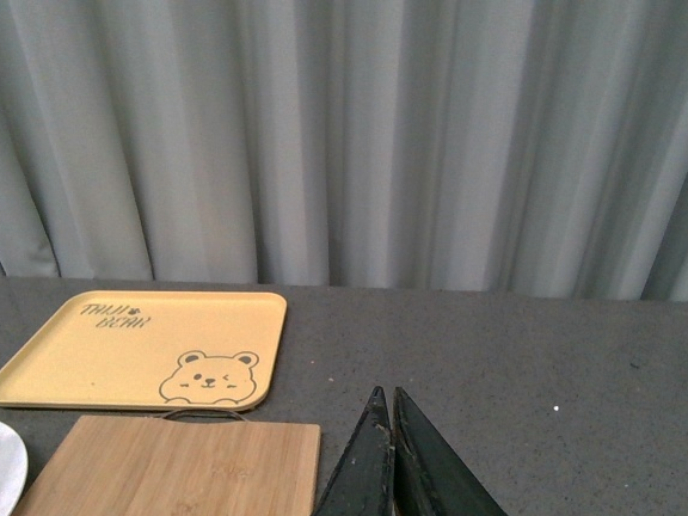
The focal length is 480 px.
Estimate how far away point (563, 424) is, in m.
0.47
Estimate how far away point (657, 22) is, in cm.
53.0
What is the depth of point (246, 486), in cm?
38.8
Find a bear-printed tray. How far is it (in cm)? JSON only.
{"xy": [116, 349], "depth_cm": 57.7}
